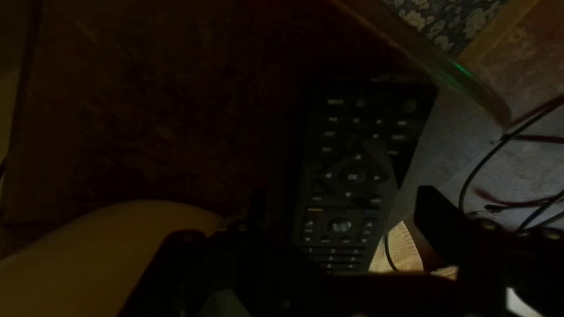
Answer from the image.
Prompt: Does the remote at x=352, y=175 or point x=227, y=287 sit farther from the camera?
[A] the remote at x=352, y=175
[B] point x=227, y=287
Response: A

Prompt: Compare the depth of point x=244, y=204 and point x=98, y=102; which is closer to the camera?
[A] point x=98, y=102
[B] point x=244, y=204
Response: A

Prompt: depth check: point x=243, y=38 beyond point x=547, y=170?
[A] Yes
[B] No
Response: B

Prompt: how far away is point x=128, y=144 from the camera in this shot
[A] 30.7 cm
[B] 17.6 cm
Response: B

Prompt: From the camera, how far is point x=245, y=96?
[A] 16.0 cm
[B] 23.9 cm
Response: A

